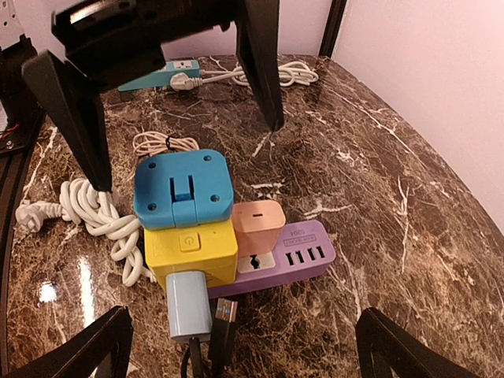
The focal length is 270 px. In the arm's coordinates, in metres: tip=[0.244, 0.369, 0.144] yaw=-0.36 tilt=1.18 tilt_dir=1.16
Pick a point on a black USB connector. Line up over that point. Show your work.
Black USB connector: pixel (224, 326)
Going straight down, the gripper lands at: (232, 348)
Error right in the picture ≈ -0.005 m
Error up in the picture ≈ 0.013 m
Picture right, in the arm's axes = (cos(yaw), sin(yaw)) = (cos(-0.36), sin(-0.36)) = (0.936, -0.352)
Picture up, in the arm's axes = (-sin(yaw), cos(yaw)) = (0.352, 0.936)
Move = error right × picture right + error up × picture up = -0.005 × (0.936, -0.352) + 0.013 × (0.352, 0.936) = (0.000, 0.014) m
Goal = tip + move = (0.244, 0.369) + (0.000, 0.014) = (0.244, 0.383) m
Distance to move = √(0.000² + 0.014²) = 0.014 m
Lined up to begin with (within 0.02 m)? 0.014 < 0.02, so yes
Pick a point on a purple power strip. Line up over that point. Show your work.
Purple power strip: pixel (303, 252)
Going straight down, the gripper lands at: (232, 348)
Error right in the picture ≈ 0.066 m
Error up in the picture ≈ 0.093 m
Picture right, in the arm's axes = (cos(yaw), sin(yaw)) = (cos(-0.36), sin(-0.36)) = (0.936, -0.352)
Picture up, in the arm's axes = (-sin(yaw), cos(yaw)) = (0.352, 0.936)
Move = error right × picture right + error up × picture up = 0.066 × (0.936, -0.352) + 0.093 × (0.352, 0.936) = (0.095, 0.064) m
Goal = tip + move = (0.244, 0.369) + (0.095, 0.064) = (0.339, 0.433) m
Distance to move = √(0.095² + 0.064²) = 0.115 m
Lined up to begin with (within 0.02 m)? 0.115 ≥ 0.02, so no
